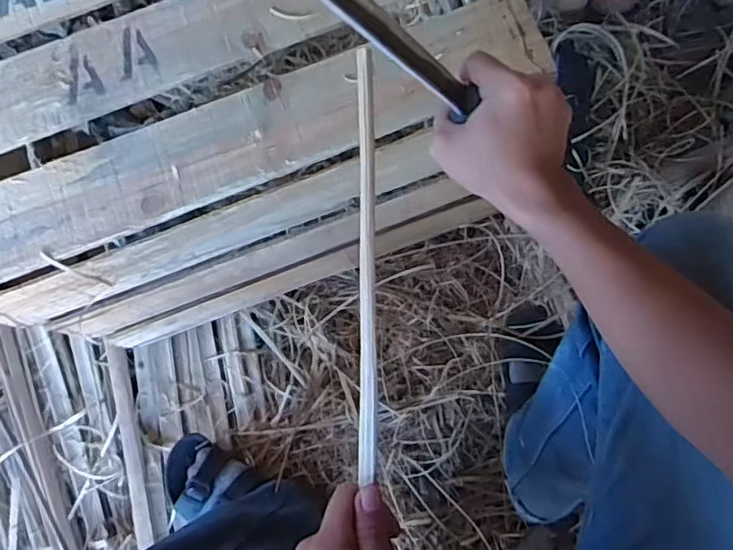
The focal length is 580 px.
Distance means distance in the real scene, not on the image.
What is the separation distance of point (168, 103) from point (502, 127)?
2.457 ft

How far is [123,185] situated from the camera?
527mm

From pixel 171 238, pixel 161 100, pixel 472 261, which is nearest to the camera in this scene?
pixel 171 238

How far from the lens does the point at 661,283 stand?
38.6 cm

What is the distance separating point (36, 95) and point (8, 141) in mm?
52

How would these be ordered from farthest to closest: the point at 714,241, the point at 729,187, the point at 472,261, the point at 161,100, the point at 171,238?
the point at 161,100, the point at 472,261, the point at 729,187, the point at 171,238, the point at 714,241

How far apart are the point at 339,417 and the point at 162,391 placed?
26.9 cm

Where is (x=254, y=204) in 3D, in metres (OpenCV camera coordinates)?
(-0.105, -0.066, 0.537)

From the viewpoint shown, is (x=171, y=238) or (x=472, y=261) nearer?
(x=171, y=238)

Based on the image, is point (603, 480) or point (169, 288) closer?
point (603, 480)

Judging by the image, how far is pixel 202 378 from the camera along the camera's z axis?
0.855 metres

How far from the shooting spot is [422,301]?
842 mm

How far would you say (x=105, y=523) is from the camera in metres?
0.798

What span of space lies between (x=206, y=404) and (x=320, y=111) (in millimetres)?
504

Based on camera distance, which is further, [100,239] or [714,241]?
[100,239]

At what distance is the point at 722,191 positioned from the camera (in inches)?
26.47

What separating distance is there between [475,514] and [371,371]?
0.517 meters

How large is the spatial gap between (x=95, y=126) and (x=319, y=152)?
61.6 centimetres

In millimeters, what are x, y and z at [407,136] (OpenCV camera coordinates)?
(37, -126, 525)

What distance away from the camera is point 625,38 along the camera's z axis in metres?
0.854

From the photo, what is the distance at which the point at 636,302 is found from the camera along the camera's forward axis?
38.2 cm

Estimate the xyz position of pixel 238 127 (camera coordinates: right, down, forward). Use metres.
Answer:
(-0.116, -0.134, 0.526)

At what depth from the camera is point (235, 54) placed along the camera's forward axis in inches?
21.47
